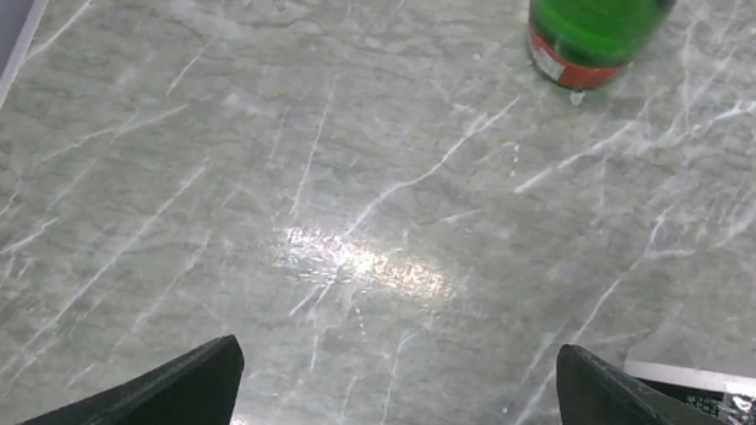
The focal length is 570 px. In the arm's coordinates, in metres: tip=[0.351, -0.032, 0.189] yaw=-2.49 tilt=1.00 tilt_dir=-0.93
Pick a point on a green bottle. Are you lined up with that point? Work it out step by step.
Green bottle: pixel (604, 3)
Going straight down, the gripper lands at: (403, 355)
Gap right in the image ≈ 0.090 m
Gap up in the image ≈ 0.159 m
Image right, in the arm's axes = (cos(yaw), sin(yaw)) = (cos(-2.49), sin(-2.49)) = (-0.795, -0.606)
Image up, in the arm's axes = (-sin(yaw), cos(yaw)) = (0.606, -0.795)
Move = gap right * image right + gap up * image up = 0.090 * (-0.795, -0.606) + 0.159 * (0.606, -0.795) = (0.025, -0.181) m
New position = tip + move = (0.351, -0.032) + (0.025, -0.181) = (0.376, -0.213) m
Length of the move = sqrt(0.025^2 + (-0.181)^2) = 0.183 m
Lined up (within 0.02 m)? 0.183 >= 0.02, so no
